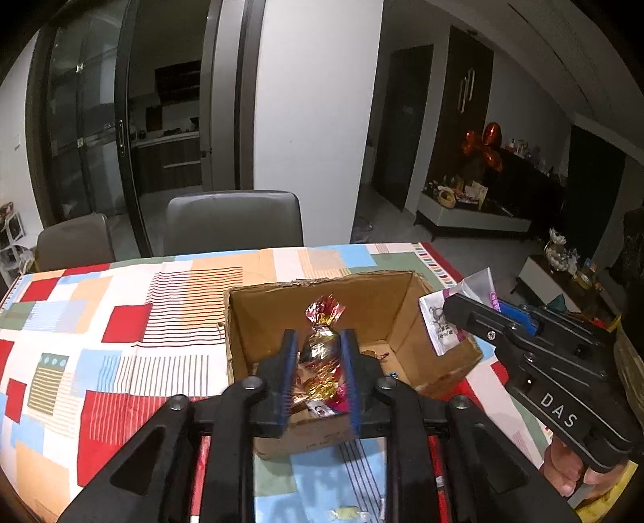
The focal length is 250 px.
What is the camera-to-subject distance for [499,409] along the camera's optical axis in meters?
0.281

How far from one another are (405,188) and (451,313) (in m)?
2.888

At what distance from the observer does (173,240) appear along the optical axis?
56.8 centimetres

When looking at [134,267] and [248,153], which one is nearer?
[134,267]

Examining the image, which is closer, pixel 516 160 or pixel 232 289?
pixel 232 289

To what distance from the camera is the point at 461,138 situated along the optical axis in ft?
6.439

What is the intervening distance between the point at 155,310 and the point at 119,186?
4.397ft

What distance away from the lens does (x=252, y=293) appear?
0.815ft

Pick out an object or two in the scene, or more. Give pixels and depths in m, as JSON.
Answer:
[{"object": "foil-wrapped candy", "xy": [322, 346], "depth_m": 0.115}, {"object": "open cardboard box", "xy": [250, 322], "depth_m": 0.274}]

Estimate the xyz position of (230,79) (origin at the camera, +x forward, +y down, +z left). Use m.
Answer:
(0.912, -0.992, 0.451)

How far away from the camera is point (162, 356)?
0.321 m

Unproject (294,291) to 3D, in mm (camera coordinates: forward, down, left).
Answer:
(263, 19, 26)

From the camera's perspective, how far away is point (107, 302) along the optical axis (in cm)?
38.1

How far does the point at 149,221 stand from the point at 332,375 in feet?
9.086

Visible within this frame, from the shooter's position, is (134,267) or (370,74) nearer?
(134,267)

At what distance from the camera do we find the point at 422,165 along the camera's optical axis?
2288 mm

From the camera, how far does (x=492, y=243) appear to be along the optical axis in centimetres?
249.7

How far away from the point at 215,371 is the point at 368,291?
244 millimetres
